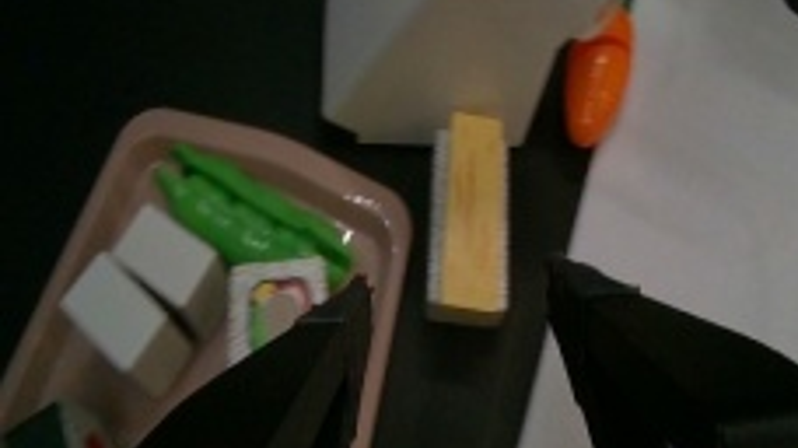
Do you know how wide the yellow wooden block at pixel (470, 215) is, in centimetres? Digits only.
4
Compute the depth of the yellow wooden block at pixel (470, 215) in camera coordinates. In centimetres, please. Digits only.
26
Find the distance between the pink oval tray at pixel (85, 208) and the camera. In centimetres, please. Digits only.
25
